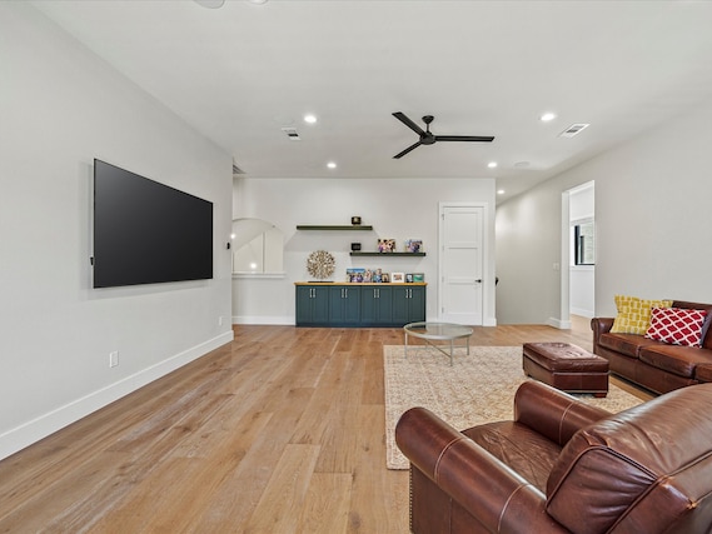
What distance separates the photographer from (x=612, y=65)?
2.75 meters

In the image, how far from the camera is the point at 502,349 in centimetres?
449

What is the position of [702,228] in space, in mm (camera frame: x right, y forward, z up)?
(3674, 3402, 410)

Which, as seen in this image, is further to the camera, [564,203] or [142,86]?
[564,203]

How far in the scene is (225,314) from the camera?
500 centimetres

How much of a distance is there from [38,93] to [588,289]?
937 cm

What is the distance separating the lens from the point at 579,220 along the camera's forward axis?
26.1 feet

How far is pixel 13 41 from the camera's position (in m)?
2.24

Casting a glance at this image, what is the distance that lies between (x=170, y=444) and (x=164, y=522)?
76 cm

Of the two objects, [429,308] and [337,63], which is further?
[429,308]

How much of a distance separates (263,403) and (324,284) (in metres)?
3.42

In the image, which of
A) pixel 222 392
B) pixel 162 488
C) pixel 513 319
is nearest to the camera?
pixel 162 488

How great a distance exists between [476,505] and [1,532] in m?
2.09

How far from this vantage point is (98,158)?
2880mm

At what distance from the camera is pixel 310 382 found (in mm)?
3385

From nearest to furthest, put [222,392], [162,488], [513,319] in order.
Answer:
[162,488]
[222,392]
[513,319]

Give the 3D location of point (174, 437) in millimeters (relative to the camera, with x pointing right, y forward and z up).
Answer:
(-1230, 2372, -1162)

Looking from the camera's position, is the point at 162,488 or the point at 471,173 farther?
the point at 471,173

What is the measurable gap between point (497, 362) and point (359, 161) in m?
3.60

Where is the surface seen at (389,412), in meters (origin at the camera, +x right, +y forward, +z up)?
(0.27, 2.65, -1.14)

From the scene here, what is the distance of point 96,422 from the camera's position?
263 cm

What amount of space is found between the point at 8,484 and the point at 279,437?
142cm

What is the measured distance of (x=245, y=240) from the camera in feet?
22.5
